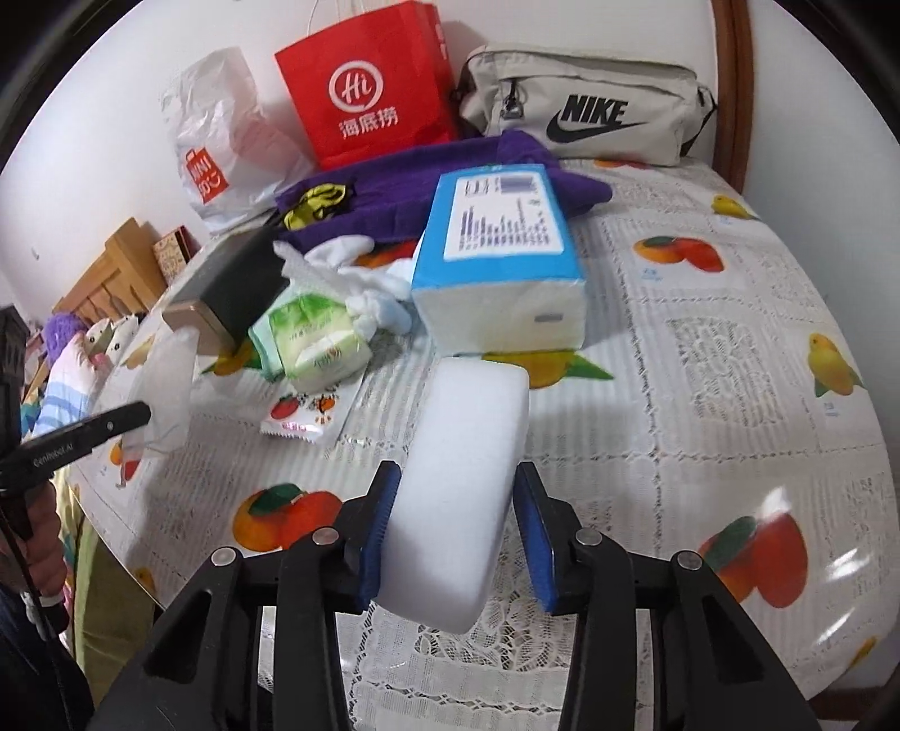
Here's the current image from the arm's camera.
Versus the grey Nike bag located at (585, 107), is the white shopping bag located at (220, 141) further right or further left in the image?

left

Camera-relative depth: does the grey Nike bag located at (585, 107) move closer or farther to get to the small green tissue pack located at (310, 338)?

closer

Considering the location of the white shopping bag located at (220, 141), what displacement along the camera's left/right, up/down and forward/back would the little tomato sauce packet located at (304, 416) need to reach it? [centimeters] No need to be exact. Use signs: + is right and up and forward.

(-27, 39, 14)

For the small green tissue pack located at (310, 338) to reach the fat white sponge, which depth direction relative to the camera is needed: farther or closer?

closer

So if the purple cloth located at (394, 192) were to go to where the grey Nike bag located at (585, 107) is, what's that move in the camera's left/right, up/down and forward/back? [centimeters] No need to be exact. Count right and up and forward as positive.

(25, 11, -7)

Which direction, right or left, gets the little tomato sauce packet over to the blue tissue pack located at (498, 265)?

right

